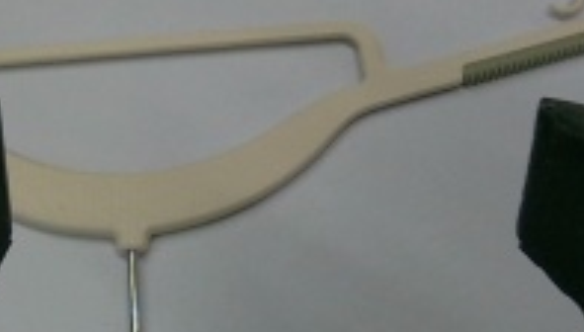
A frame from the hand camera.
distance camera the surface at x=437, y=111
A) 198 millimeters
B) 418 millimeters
A) 198 millimeters
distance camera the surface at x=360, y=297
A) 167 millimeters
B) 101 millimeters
A) 167 millimeters
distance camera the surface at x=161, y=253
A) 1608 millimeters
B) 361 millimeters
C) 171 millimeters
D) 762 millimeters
C) 171 millimeters
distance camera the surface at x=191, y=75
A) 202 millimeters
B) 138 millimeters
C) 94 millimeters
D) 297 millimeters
A) 202 millimeters
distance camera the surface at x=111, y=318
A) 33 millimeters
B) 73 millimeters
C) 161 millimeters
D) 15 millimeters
C) 161 millimeters
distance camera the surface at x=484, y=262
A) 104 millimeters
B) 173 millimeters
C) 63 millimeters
B) 173 millimeters
